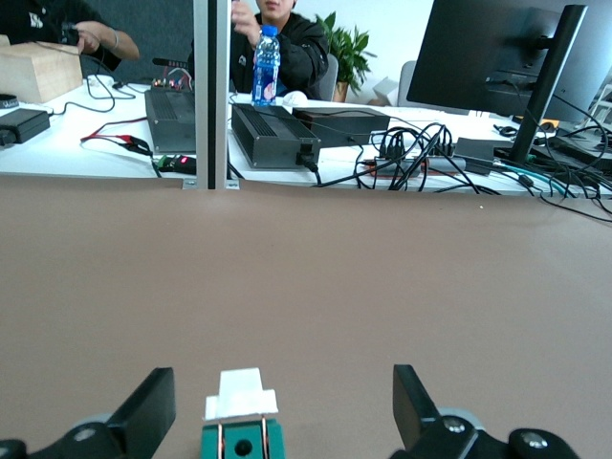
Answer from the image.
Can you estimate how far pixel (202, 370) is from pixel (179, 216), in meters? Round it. ~0.23 metres.
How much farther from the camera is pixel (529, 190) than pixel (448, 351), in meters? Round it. ~0.41 metres.
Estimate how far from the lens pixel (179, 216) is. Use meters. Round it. ~0.44 metres.
